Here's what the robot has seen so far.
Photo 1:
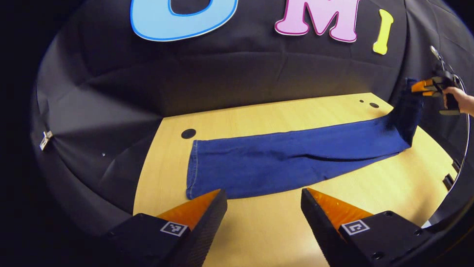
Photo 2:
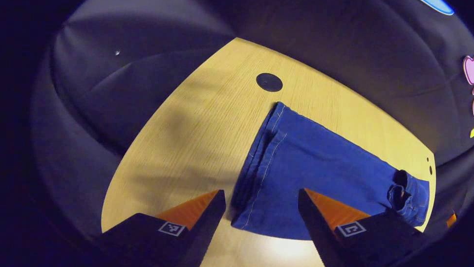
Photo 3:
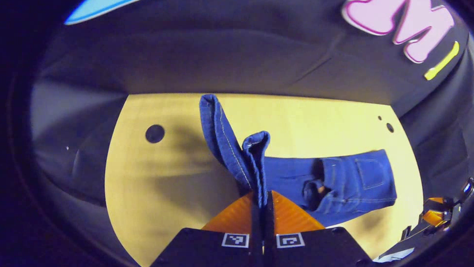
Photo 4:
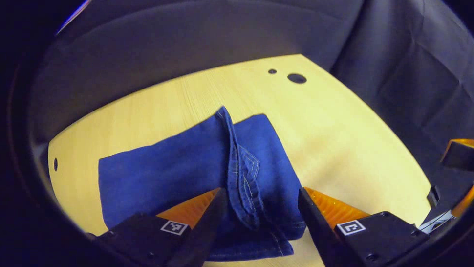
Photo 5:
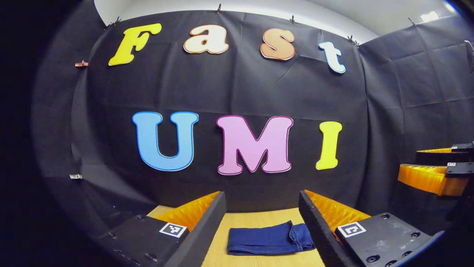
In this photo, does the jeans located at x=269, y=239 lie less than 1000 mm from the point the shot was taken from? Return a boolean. true
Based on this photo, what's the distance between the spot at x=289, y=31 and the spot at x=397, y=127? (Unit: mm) 928 mm
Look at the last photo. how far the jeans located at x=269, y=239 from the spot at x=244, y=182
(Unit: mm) 330 mm
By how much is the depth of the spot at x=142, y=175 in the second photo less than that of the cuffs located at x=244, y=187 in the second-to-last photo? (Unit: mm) 33 mm
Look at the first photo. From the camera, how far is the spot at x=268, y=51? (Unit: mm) 402 mm
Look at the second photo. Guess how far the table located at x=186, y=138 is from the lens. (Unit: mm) 205 mm
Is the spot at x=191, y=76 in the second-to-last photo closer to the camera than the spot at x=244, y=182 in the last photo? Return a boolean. true
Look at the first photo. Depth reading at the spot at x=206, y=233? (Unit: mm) 85 mm
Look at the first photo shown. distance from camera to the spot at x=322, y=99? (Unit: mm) 618 mm
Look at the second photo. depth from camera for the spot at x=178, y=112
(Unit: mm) 221 mm
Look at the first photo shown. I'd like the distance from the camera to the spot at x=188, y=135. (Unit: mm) 511 mm
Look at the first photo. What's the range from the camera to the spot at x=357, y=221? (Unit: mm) 60 mm
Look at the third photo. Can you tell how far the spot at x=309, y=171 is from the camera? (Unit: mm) 330 mm
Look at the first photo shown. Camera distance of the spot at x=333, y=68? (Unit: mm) 479 mm
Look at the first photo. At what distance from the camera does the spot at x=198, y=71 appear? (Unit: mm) 431 mm
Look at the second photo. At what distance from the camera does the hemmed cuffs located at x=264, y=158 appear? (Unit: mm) 205 mm
